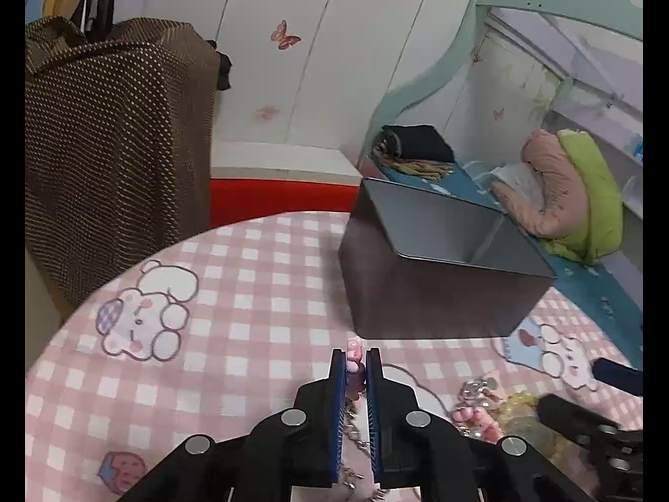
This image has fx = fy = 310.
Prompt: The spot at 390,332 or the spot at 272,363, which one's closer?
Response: the spot at 272,363

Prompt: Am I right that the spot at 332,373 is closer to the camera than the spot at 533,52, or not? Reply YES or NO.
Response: YES

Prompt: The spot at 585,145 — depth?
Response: approx. 1098 mm

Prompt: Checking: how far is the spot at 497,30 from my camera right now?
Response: approx. 1174 mm

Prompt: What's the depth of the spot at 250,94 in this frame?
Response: approx. 1201 mm

